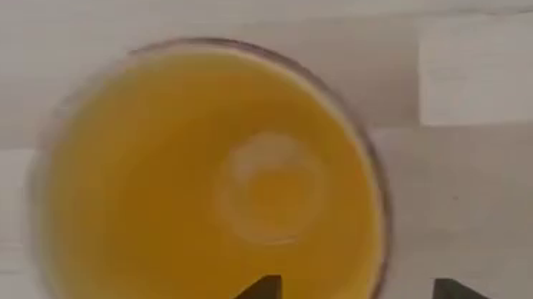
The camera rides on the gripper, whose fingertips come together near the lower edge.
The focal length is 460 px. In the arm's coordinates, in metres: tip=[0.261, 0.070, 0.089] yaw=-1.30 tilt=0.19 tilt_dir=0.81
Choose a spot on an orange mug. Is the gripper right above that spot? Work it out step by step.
Orange mug: pixel (211, 205)
Where the gripper would land: (364, 225)
Gap right in the image ≈ -0.062 m
Gap up in the image ≈ 0.008 m
Image right, in the arm's axes = (cos(yaw), sin(yaw)) = (cos(-1.30), sin(-1.30)) = (0.267, -0.964)
Image up, in the arm's axes = (-sin(yaw), cos(yaw)) = (0.964, 0.267)
Move = gap right · image right + gap up · image up = -0.062 · (0.267, -0.964) + 0.008 · (0.964, 0.267) = (-0.009, 0.062) m
New position = tip + move = (0.261, 0.070) + (-0.009, 0.062) = (0.252, 0.132) m
Distance to move = √((-0.009)² + 0.062²) = 0.063 m
Lined up (within 0.02 m)? 0.063 ≥ 0.02, so no
